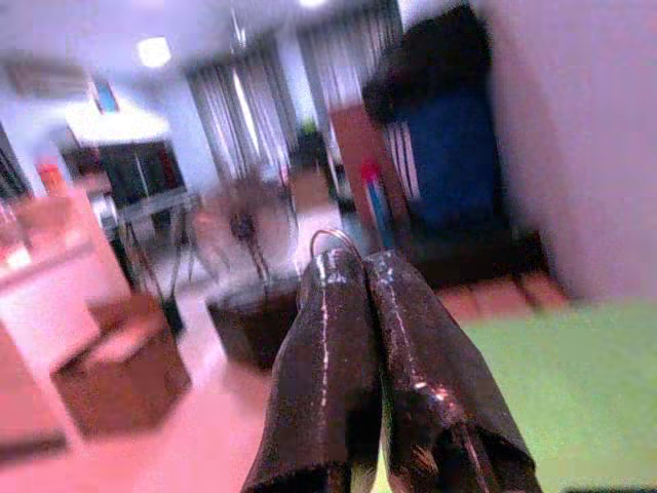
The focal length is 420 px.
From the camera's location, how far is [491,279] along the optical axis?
843mm

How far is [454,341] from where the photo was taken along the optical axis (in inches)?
2.55

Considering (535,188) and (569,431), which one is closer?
(569,431)

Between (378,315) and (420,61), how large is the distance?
3.003ft

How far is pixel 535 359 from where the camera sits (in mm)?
443

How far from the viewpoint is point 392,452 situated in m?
0.062

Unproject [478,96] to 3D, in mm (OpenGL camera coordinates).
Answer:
(331, 322, -909)

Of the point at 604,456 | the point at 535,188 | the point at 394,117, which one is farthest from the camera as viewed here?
the point at 394,117

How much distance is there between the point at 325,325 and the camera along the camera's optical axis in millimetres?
66

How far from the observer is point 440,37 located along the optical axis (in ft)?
2.836

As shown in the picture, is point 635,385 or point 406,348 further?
point 635,385

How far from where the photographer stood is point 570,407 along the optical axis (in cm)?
37.4

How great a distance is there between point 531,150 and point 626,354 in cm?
45.4

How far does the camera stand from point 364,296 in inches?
3.03

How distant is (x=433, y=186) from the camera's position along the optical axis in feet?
3.205

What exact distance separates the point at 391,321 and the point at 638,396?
413mm

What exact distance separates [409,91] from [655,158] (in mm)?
585

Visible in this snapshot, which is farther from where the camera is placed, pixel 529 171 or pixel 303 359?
pixel 529 171

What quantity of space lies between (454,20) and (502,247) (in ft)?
1.575

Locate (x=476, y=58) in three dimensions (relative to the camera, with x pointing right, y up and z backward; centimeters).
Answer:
(30.8, 38.3, -85.9)

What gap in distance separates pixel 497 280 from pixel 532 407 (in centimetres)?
48.0

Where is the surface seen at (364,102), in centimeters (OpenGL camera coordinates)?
(9.0, 34.4, -101.7)

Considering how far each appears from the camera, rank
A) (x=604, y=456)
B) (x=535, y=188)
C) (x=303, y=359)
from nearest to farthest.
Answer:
1. (x=303, y=359)
2. (x=604, y=456)
3. (x=535, y=188)
